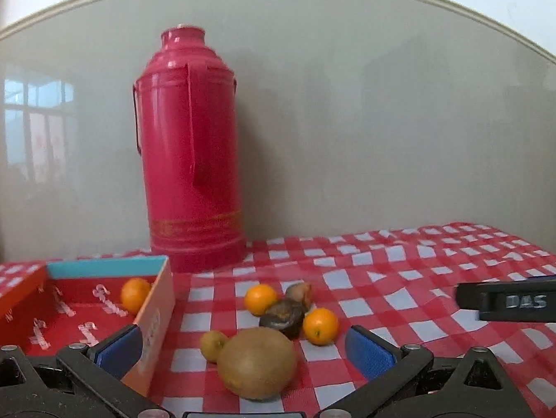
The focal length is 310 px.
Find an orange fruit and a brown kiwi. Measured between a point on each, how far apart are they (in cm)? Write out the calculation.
Orange fruit: at (319, 324), depth ~ 25.0 cm
Brown kiwi: at (257, 364), depth ~ 19.3 cm
Gap in the image plane ~ 5.6 cm
Depth gap = 25.0 - 19.3 = 5.7 cm
Total distance = sqrt(gap in the image plane**2 + depth gap**2) = sqrt(5.6**2 + 5.7**2) = 8.0 cm
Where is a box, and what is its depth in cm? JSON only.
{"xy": [41, 307], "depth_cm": 30.6}
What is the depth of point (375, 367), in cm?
10.7
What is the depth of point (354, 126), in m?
0.531
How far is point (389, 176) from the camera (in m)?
0.561
